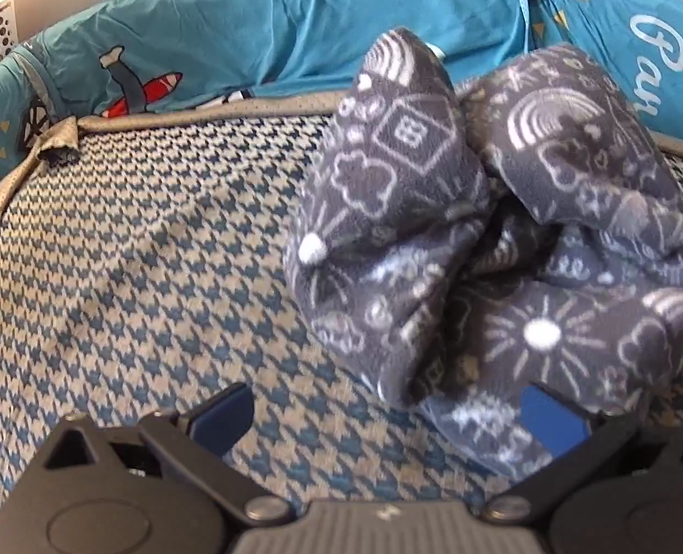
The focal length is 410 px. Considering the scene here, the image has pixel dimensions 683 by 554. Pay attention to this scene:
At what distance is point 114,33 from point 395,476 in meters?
0.610

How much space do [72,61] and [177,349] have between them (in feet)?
1.672

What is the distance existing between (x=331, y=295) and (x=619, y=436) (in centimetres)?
16.3

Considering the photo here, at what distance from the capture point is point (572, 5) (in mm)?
318

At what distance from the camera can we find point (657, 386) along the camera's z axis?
0.533ft

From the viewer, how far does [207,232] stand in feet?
1.111

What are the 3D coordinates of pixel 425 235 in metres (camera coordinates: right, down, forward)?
(0.045, -0.022, 0.217)

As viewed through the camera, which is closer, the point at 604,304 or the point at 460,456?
the point at 604,304

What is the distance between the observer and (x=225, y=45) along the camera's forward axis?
17.06 inches

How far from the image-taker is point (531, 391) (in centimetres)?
12.3

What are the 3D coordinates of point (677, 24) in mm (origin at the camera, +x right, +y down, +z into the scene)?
(371, -302, 283)

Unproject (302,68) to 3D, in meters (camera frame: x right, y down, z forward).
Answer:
(-0.050, -0.241, 0.434)

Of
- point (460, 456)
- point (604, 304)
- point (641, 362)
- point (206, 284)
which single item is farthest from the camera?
point (206, 284)

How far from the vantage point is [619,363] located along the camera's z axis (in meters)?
0.157

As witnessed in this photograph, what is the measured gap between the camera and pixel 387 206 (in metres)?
0.202

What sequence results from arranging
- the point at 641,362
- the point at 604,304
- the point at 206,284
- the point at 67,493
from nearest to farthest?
the point at 67,493, the point at 641,362, the point at 604,304, the point at 206,284

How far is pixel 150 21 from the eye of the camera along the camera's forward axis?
421 mm

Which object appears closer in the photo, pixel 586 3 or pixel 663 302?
pixel 663 302

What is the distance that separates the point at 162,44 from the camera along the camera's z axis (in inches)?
17.36

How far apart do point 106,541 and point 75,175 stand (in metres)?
0.506

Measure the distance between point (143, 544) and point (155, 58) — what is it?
1.862 ft

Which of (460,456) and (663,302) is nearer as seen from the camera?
(663,302)

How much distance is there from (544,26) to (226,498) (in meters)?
0.475
